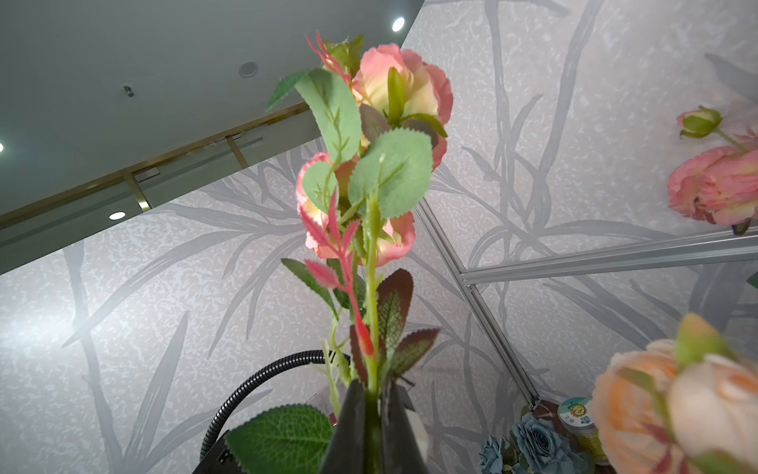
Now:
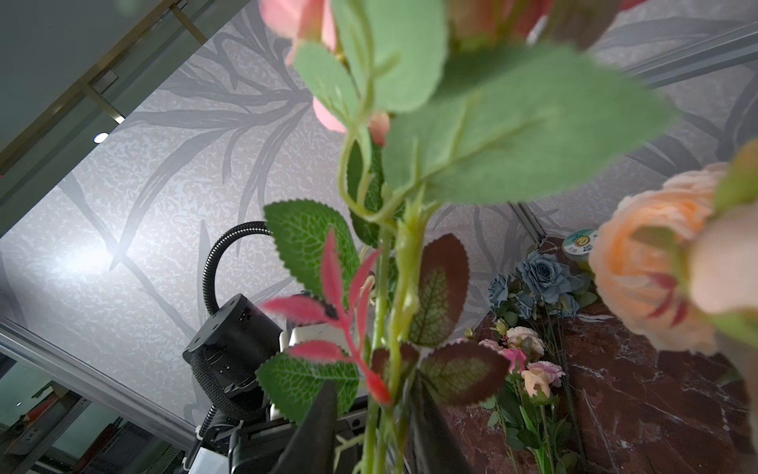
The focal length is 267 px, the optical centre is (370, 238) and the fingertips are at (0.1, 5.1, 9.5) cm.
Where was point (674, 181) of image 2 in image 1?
[655, 345]
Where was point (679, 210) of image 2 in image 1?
[664, 373]
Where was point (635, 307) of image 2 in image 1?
[640, 471]
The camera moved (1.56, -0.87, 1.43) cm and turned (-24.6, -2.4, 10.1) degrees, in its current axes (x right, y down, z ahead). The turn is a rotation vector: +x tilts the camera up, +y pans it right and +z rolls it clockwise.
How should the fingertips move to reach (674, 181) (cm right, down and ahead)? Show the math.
In image 1: (655, 345)
Lens distortion: small
Corrected for the turn = (655, 345) rotated by (24.6, 2.4, -10.1) degrees = (673, 176)
Parallax in y = 176 - 181 = -5 px, too small to triangulate
Estimated depth: about 11.9 cm
Right of the camera: about 13.7 cm
Down from the camera: about -2.4 cm
Offset = (right, down, depth) - fingertips = (13.7, -2.4, 11.9) - (0.1, 5.1, 9.5) = (13.6, -7.5, 2.4) cm
If I closed now, would that point be between the fingertips? no
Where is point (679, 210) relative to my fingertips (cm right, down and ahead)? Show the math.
In image 1: (664, 373)
Lens distortion: small
Corrected for the turn = (664, 373) rotated by (24.6, 2.4, -10.1) degrees = (675, 201)
Parallax in y = 201 - 210 = -9 px, too small to triangulate
Estimated depth: about 10.8 cm
Right of the camera = (x - centre x) * depth / focal length = (679 - 370) * 10.8 / 267 = 12.5 cm
Down from the camera = (y - centre y) * depth / focal length = (210 - 238) * 10.8 / 267 = -1.1 cm
Offset = (right, down, depth) - fingertips = (12.5, -1.1, 10.8) - (0.1, 5.1, 9.5) = (12.4, -6.2, 1.3) cm
If I closed now, would that point be between the fingertips? no
